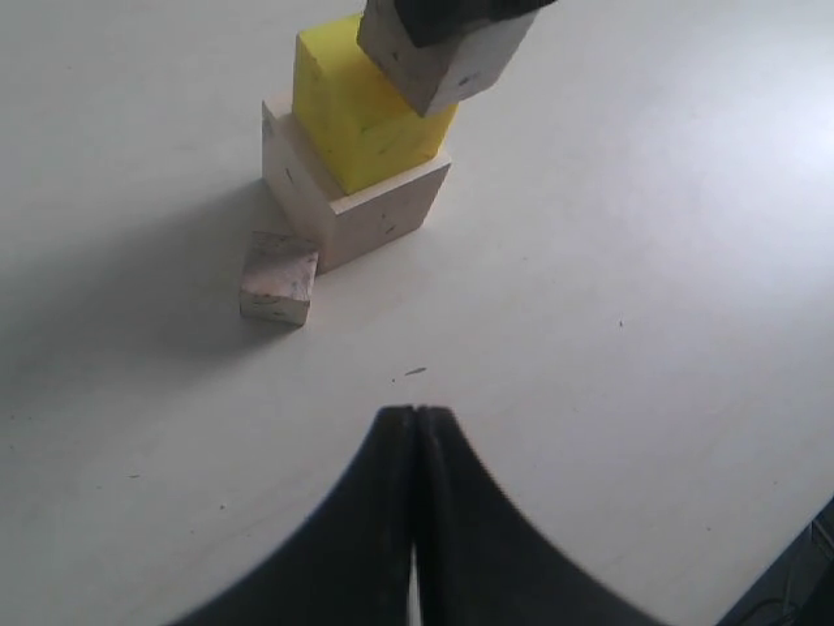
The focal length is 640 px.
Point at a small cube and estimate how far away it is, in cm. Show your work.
Location: (279, 268)
Edges: (270, 319), (285, 236)
Apparent size = sqrt((285 - 270)^2 + (319 - 236)^2) = 84 px
Physical size ≈ 5.0 cm
Distance from the camera = focal length * physical size / apparent size = 640 * 5.0 / 84 = 38.1 cm
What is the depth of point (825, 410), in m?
0.448
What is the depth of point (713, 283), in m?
0.470
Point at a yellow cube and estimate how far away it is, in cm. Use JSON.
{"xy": [369, 137], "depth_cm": 30.2}
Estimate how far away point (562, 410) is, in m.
0.406
